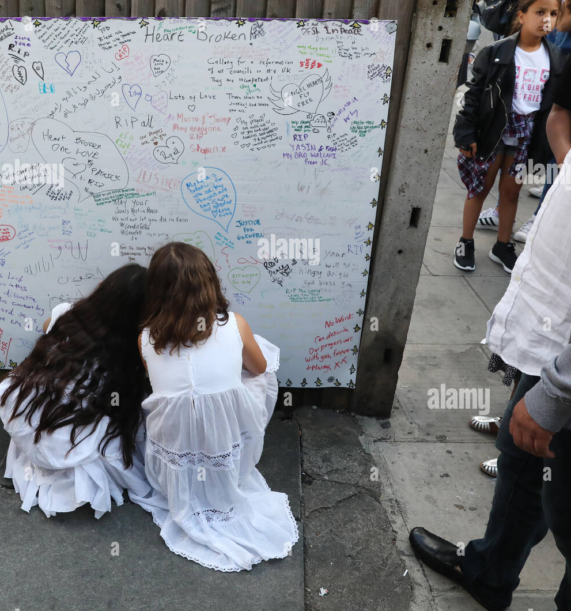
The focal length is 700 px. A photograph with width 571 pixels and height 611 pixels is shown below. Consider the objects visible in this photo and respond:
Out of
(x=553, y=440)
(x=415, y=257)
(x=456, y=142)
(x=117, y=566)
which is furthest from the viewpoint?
(x=456, y=142)

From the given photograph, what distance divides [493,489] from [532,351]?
153cm

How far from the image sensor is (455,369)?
434 centimetres

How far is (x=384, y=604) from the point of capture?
9.10 ft

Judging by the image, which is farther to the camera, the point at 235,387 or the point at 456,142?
the point at 456,142

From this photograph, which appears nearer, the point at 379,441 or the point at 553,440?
the point at 553,440

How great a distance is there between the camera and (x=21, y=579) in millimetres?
2774

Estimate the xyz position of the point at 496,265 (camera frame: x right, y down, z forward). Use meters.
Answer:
(1.70, -0.32, 5.62)

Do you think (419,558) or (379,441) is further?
(379,441)

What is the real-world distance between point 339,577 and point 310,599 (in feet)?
0.52

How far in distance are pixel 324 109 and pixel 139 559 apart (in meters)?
2.06

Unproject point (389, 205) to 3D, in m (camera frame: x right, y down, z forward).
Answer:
(0.50, -0.48, 3.32)

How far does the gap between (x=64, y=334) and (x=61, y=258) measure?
0.43 m

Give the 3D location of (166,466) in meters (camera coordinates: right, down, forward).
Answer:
(-0.51, 0.69, 3.03)

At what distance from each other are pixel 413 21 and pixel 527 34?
217 cm

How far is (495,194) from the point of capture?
693 centimetres

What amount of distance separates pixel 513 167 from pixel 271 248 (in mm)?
2602

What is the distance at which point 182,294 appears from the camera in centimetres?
284

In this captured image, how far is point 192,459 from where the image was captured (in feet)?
9.82

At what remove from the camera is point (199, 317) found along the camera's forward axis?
9.41 ft

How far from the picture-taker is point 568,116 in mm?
3145

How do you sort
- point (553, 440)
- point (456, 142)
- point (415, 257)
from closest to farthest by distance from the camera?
1. point (553, 440)
2. point (415, 257)
3. point (456, 142)

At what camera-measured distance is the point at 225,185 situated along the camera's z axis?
3.21 metres
